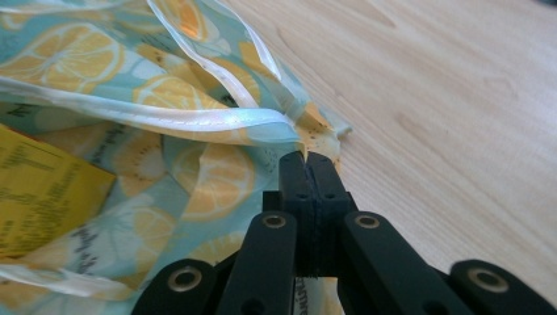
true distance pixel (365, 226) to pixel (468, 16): 19 cm.
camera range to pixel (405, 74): 17 cm.
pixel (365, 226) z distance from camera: 7 cm.
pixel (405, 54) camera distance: 17 cm.
